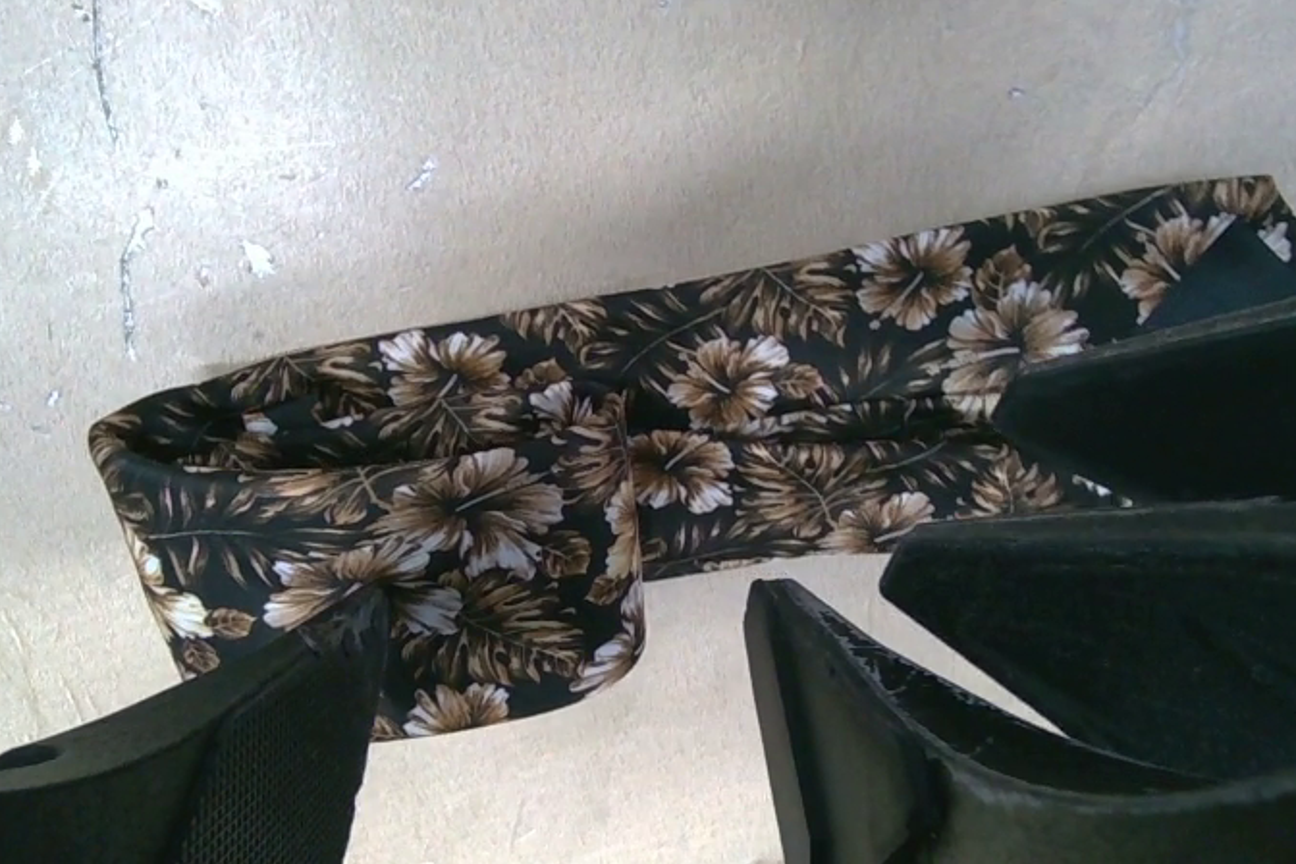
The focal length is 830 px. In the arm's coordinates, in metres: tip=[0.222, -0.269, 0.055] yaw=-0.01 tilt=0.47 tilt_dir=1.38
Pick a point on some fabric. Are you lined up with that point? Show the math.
Fabric: at (515, 461)
Spot straight below the gripper: (583, 593)
Error right in the picture ≈ -0.011 m
Error up in the picture ≈ 0.025 m
Picture right, in the arm's axes = (cos(yaw), sin(yaw)) = (cos(-0.01), sin(-0.01)) = (1.000, -0.010)
Picture up, in the arm's axes = (-sin(yaw), cos(yaw)) = (0.010, 1.000)
Move = error right · picture right + error up · picture up = -0.011 · (1.000, -0.010) + 0.025 · (0.010, 1.000) = (-0.011, 0.025) m
New position = tip + move = (0.222, -0.269) + (-0.011, 0.025) = (0.211, -0.244) m
Length of the move = √((-0.011)² + 0.025²) = 0.027 m
Lined up (within 0.02 m)? 0.027 ≥ 0.02, so no
